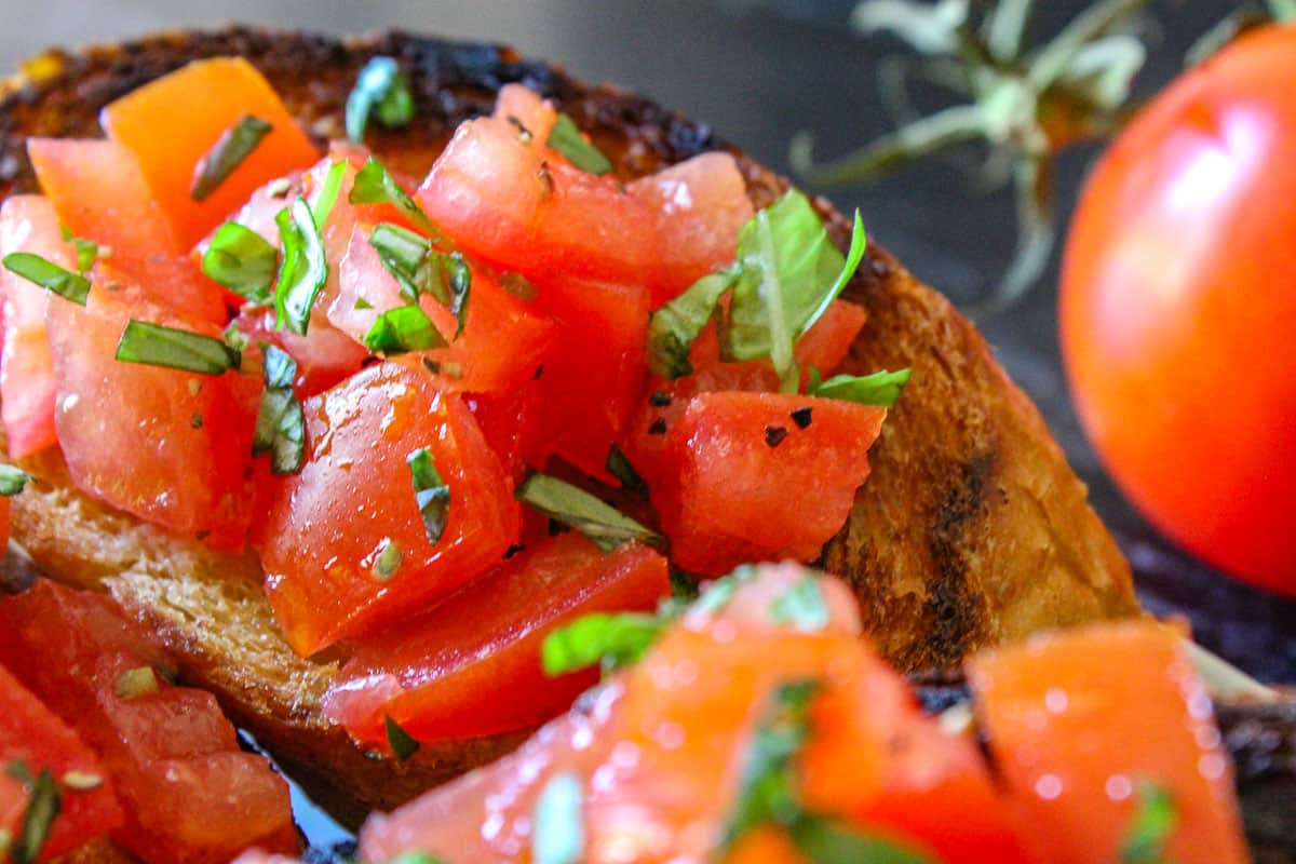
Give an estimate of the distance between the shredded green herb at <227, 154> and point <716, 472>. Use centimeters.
roughly 4.5 cm
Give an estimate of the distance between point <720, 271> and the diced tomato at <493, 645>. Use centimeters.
roughly 2.8 cm
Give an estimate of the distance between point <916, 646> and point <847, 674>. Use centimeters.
roughly 4.6 cm
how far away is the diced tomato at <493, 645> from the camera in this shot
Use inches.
roughly 4.9 in
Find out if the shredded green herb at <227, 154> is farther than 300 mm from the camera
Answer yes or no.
no
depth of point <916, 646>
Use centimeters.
roughly 13.8 cm
